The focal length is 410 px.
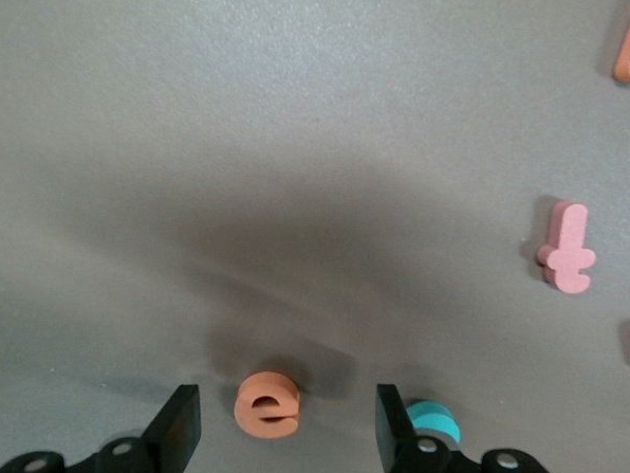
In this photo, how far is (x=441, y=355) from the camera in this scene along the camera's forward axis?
0.523 feet

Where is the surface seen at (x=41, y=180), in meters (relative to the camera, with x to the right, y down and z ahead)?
(-0.091, -0.019, 0.135)

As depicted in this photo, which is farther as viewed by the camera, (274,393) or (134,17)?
(274,393)

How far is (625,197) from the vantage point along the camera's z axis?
14.5cm

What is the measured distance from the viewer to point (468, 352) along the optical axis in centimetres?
16.0

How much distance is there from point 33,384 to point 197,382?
6.3cm

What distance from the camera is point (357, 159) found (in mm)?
138

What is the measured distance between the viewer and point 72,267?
0.144 meters

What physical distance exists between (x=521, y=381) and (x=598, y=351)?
1.28 inches

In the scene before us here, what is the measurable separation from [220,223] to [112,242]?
0.126 feet

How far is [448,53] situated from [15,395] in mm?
201

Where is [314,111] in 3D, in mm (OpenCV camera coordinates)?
(0, -40, 133)

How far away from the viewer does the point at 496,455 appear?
0.103 m

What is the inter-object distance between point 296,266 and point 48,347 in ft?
0.325

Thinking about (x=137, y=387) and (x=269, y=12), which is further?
(x=137, y=387)

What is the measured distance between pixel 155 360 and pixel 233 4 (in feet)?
0.415

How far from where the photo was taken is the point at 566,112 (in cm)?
13.7

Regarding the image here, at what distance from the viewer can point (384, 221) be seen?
0.473ft

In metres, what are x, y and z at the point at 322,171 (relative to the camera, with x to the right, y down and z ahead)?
(0.003, -0.022, 0.139)

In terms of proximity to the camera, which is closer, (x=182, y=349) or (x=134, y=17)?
(x=134, y=17)

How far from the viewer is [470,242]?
0.484 feet
